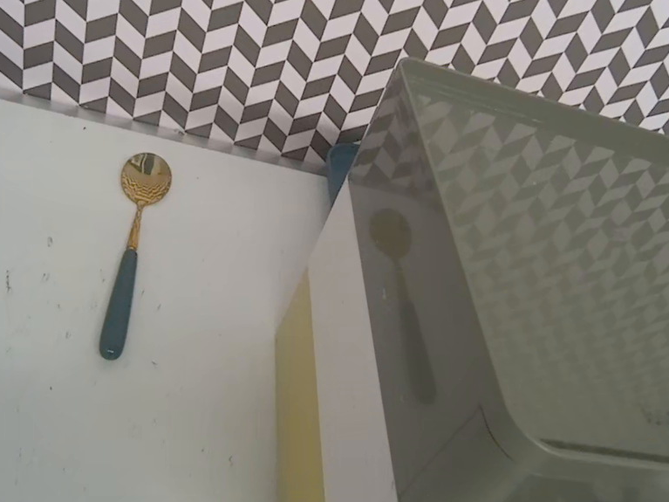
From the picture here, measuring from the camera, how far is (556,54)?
56.4cm

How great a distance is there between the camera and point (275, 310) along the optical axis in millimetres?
461

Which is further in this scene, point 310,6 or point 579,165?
point 310,6

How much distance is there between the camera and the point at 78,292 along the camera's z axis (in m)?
0.400

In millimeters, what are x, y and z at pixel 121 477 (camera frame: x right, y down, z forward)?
(-123, 121, 338)

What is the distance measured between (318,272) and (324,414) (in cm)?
8.6

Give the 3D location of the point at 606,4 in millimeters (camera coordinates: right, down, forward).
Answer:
(243, -210, 536)

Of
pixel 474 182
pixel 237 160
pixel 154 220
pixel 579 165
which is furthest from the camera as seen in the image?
pixel 237 160

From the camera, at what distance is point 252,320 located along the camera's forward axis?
0.446 meters

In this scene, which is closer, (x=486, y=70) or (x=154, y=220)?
(x=154, y=220)

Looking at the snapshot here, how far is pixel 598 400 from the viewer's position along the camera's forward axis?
20.4 centimetres

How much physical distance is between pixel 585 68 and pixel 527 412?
1.580 ft

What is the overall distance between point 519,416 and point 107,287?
314mm

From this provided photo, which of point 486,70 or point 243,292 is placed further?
point 486,70

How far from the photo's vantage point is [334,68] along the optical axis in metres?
0.541

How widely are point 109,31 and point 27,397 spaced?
0.978 feet

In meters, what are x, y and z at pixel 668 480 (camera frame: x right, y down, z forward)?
(0.101, 0.064, 0.198)

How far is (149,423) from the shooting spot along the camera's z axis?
0.364 meters

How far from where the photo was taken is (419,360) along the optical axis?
0.239 meters

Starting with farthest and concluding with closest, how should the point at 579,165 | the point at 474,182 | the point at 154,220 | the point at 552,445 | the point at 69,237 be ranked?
1. the point at 154,220
2. the point at 69,237
3. the point at 579,165
4. the point at 474,182
5. the point at 552,445

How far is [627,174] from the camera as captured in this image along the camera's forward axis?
0.319 m

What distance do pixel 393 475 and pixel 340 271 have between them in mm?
120

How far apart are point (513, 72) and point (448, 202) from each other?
0.380m
